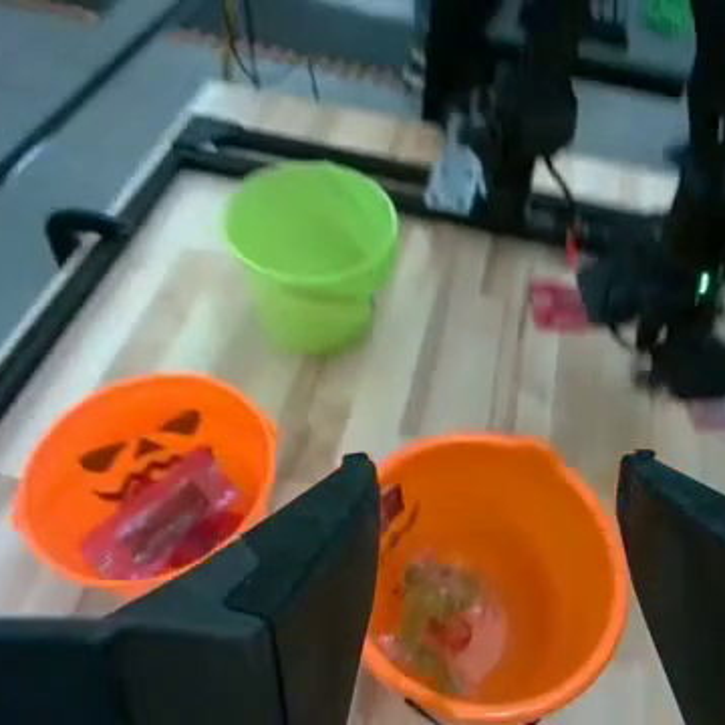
Please estimate the fingertips' distance from the orange bucket near x=502, y=512. -> 13.8 in
to point at the red packet near x=180, y=514 how must the gripper move in left right and up down -> left: 8.1 in, then down: 8.2 in
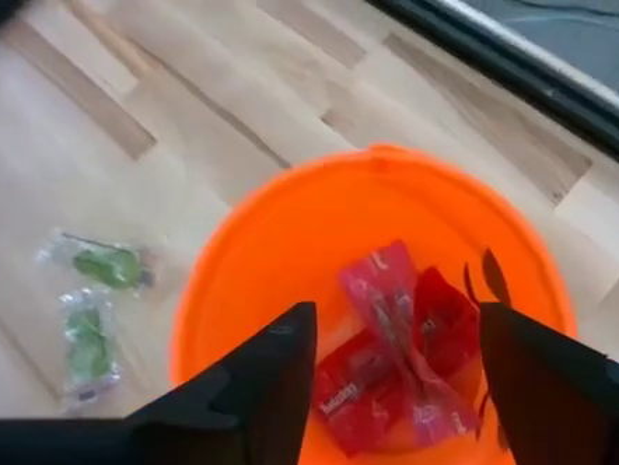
Please estimate the fingertips' distance from the red packet near x=447, y=320. -> 5.9 in
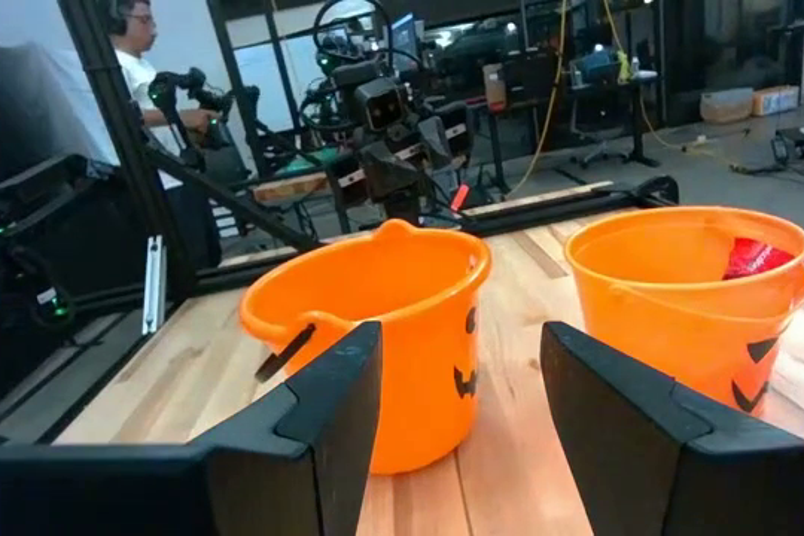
Please estimate the fingertips' distance from the red packet near x=755, y=258. -> 12.6 in
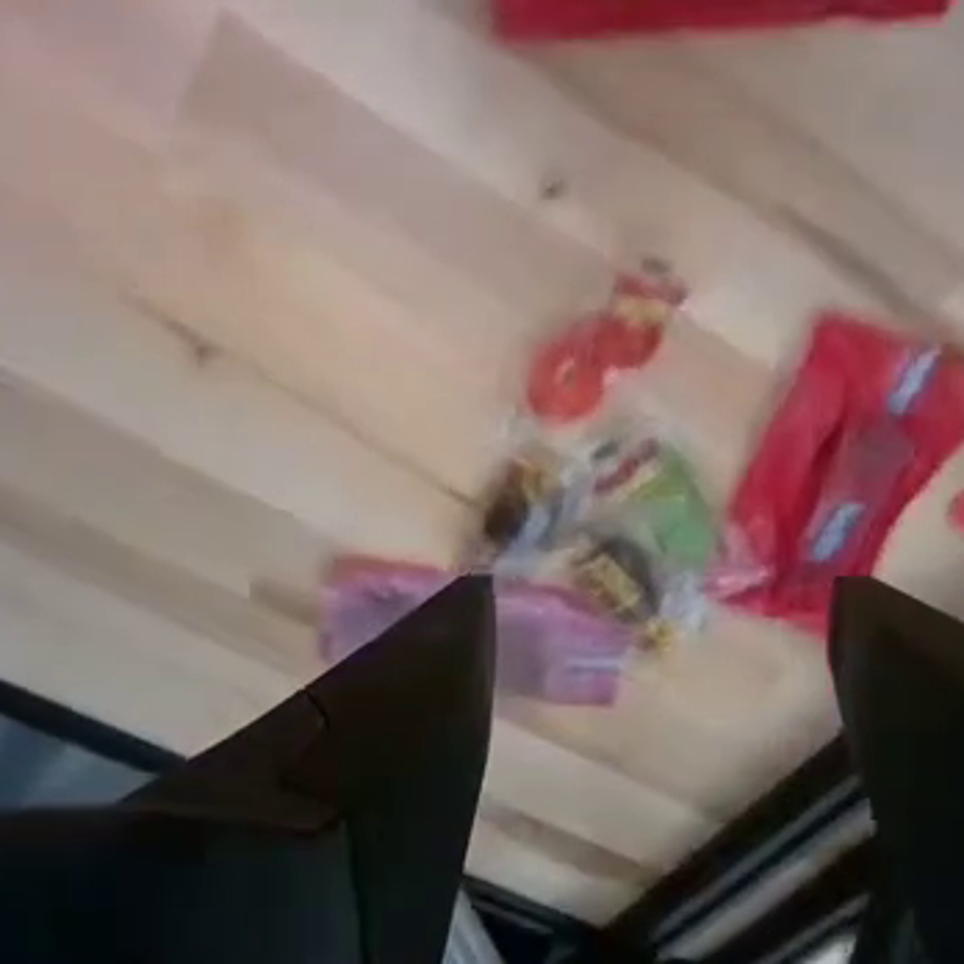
Please estimate the fingertips' distance from the red packet near x=876, y=416. -> 7.2 in
